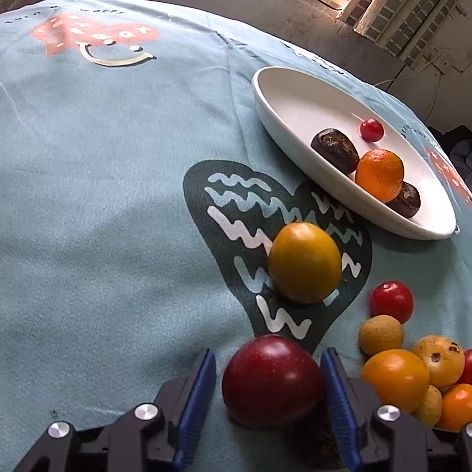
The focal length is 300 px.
The horizontal direction the light blue cloth at pixel 46,212 must move in the image to reach the yellow-green fruit at pixel 305,262 is right.
Relative to the light blue cloth at pixel 46,212, the white oval plate at pixel 297,100 in camera depth is farther.
If the dark red plum were picked up and set down at the light blue cloth at pixel 46,212, it would have traveled across the image to the left.
Pushing the white oval plate at pixel 297,100 to the yellow-green fruit at pixel 305,262 moves it, in depth from the camera, closer
If the white oval plate at pixel 297,100 were picked up and set down at the light blue cloth at pixel 46,212, it would have traveled across the image to the left.
Vertical direction in the photo, the white oval plate at pixel 297,100 to the light blue cloth at pixel 46,212: down.
Toward the dark red plum, the light blue cloth at pixel 46,212 must move in the image in this vertical direction: down.
The white oval plate at pixel 297,100 is the target; the vertical direction the yellow-green fruit at pixel 305,262 needs to travel in the image is up.
